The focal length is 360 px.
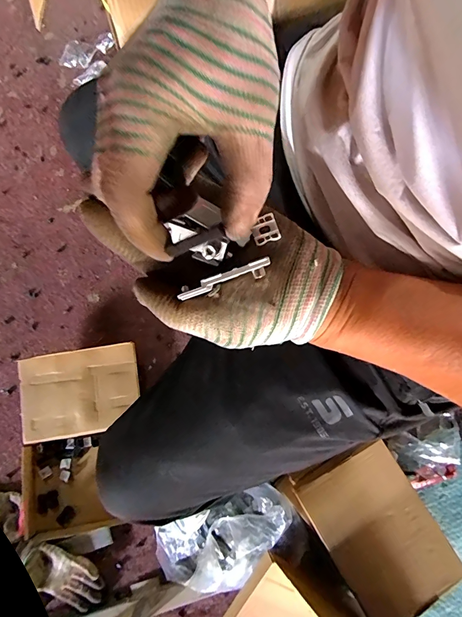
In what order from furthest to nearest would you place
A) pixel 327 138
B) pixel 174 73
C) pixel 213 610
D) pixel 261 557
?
1. pixel 213 610
2. pixel 261 557
3. pixel 327 138
4. pixel 174 73

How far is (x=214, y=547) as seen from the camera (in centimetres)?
70.2

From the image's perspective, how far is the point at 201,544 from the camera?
2.325 ft

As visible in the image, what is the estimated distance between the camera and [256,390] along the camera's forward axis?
12.29 inches

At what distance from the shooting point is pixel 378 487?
2.151ft

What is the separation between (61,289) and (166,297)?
2.503 feet

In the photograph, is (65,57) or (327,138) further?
(65,57)

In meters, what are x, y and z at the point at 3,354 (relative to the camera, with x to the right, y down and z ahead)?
(-0.540, 0.109, 0.860)

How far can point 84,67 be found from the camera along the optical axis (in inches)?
40.58

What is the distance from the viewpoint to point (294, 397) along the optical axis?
0.31m

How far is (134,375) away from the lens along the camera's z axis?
80.9 cm

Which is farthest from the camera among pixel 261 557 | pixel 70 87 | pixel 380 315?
pixel 70 87

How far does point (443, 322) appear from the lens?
0.729 ft

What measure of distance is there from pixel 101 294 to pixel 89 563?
1.890ft

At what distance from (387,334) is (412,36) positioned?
169 millimetres

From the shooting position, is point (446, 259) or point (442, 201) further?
point (446, 259)

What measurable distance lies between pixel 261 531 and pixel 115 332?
0.52 meters

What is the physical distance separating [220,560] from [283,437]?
0.55 meters

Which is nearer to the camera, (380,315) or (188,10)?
(188,10)

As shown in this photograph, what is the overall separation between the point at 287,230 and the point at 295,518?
63.1cm

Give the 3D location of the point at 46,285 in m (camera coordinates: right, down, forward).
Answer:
(-0.461, -0.058, 0.902)

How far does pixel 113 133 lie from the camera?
171 millimetres

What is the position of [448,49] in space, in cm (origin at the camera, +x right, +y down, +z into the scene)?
(10.1, -11.9, 16.7)
